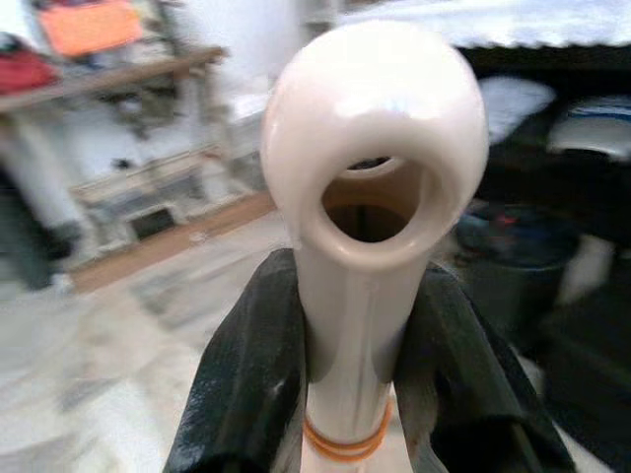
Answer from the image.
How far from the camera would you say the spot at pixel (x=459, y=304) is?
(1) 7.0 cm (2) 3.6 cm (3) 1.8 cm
1
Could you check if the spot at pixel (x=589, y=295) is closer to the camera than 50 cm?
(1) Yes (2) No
2
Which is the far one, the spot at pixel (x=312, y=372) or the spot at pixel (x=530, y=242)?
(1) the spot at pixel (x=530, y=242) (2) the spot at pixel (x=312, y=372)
1
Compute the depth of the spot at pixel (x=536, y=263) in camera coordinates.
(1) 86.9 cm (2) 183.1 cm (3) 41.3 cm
1
